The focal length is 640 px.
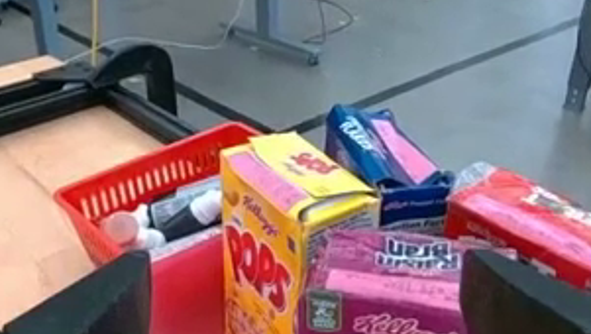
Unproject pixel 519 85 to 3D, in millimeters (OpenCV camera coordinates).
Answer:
(952, -350, 2810)

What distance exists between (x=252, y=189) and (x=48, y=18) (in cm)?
237.3

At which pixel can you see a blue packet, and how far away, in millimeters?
[387, 148], 309 millimeters

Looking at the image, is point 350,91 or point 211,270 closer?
point 211,270

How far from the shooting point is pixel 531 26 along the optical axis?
3505 mm

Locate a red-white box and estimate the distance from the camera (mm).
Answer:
[544,234], 247 mm

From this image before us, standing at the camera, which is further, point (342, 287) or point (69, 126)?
point (69, 126)

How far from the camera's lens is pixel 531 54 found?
3133 mm

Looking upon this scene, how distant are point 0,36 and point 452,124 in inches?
91.09

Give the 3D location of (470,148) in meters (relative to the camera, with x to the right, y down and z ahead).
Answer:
(0.619, -0.066, 2.334)

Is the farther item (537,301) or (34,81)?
(34,81)

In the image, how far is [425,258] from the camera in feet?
0.76

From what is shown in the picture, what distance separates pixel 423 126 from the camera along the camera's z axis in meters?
2.48

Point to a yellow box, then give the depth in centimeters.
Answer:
[289,272], 26.9 centimeters

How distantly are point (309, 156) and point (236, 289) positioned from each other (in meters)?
0.08

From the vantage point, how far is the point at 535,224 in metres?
0.25

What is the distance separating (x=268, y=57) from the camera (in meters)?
3.10

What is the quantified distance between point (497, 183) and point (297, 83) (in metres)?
2.58

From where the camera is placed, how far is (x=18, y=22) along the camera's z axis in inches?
133.85

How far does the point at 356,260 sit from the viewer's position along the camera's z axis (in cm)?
23.0
